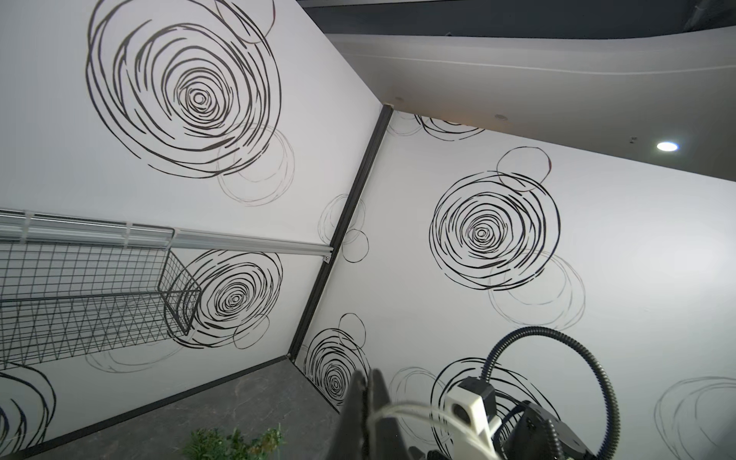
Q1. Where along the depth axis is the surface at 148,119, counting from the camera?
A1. Roughly 447 mm from the viewpoint.

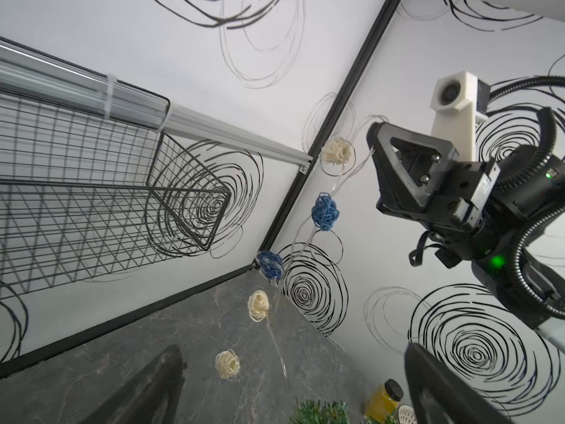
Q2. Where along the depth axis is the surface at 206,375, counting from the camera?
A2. Roughly 490 mm from the viewpoint.

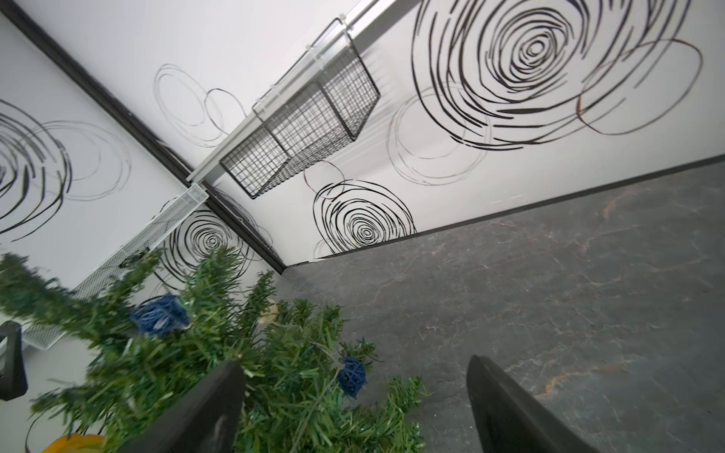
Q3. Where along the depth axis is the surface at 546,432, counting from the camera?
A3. Roughly 60 mm from the viewpoint.

